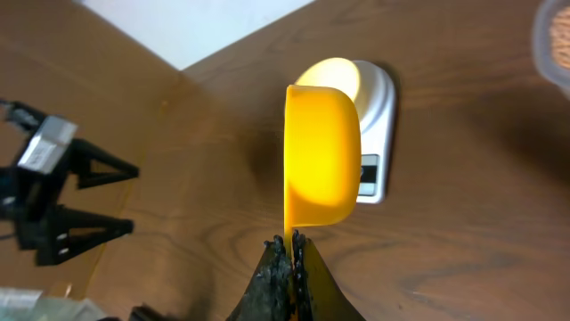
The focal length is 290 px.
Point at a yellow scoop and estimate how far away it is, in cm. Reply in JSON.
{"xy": [321, 117], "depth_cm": 10.2}
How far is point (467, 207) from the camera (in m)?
0.301
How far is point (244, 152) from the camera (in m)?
0.603
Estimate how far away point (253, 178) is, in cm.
54.8
